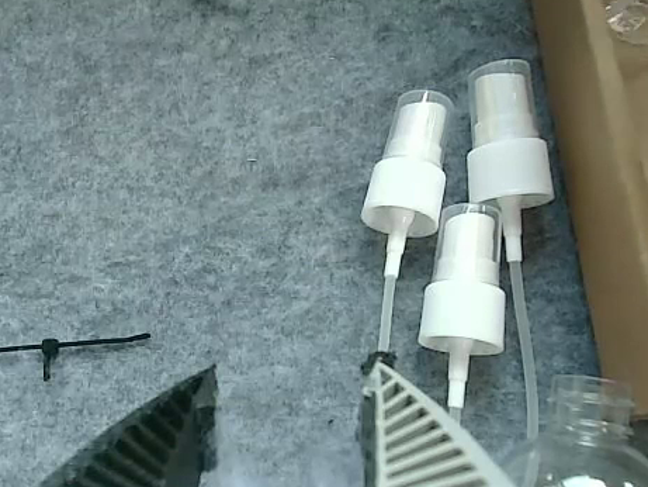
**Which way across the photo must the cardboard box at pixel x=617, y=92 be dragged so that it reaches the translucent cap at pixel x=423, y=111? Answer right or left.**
Left.

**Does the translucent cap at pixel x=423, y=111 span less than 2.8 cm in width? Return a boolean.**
True

